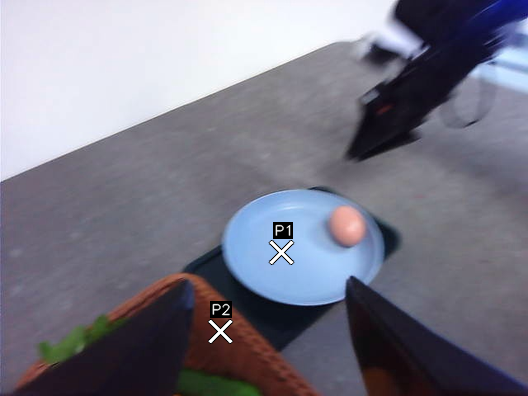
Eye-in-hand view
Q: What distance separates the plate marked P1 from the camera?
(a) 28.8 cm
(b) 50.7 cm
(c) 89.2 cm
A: b
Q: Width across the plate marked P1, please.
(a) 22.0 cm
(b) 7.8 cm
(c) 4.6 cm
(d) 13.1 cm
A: a
